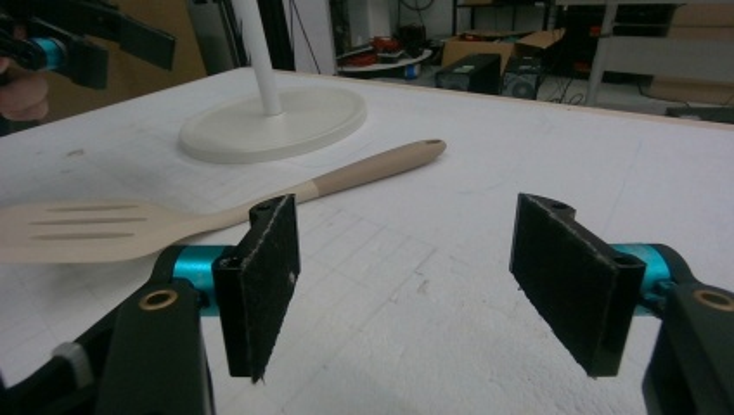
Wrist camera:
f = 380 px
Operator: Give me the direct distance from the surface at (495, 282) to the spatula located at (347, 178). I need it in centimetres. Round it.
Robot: Roughly 14 centimetres.
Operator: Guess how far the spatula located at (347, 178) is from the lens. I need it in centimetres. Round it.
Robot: Roughly 28 centimetres.
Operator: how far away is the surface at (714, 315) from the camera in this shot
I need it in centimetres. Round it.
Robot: Roughly 6 centimetres.
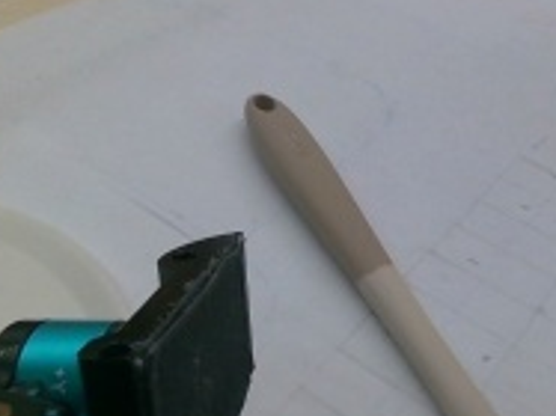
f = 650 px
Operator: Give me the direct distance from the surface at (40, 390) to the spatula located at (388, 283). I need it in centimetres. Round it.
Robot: Roughly 16 centimetres.
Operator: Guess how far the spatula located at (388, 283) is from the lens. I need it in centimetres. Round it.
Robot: Roughly 23 centimetres.
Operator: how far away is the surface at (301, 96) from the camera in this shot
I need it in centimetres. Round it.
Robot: Roughly 33 centimetres.
